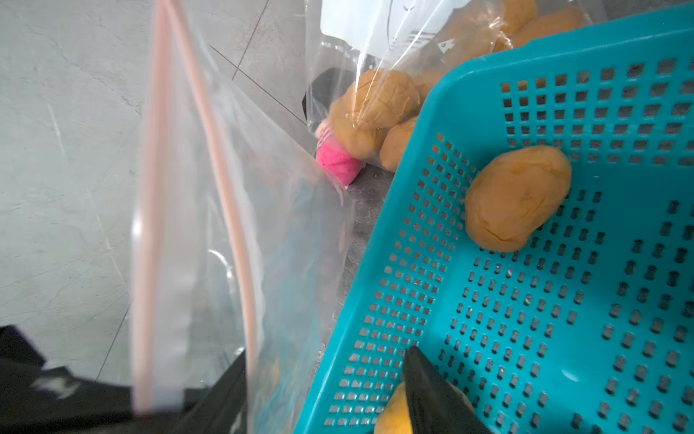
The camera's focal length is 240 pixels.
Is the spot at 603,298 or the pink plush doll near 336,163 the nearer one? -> The spot at 603,298, by the look of it.
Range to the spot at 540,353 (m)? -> It's 0.190 m away.
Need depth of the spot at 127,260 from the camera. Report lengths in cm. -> Around 42.6 cm.
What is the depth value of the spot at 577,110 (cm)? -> About 17.2 cm.
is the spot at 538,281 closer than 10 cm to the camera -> No.
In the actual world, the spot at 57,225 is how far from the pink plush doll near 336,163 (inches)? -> Approximately 16.7 in.
